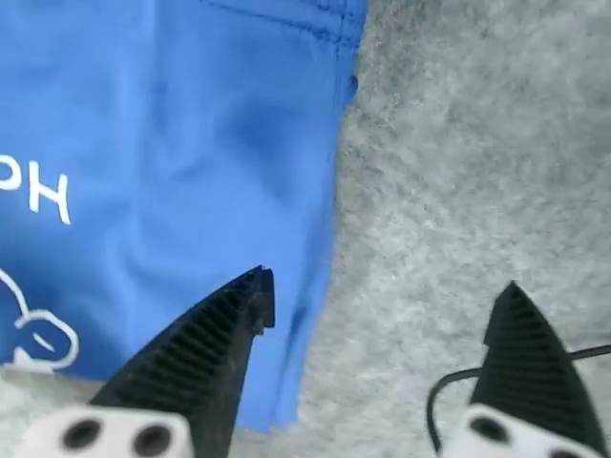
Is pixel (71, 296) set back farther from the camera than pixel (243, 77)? yes
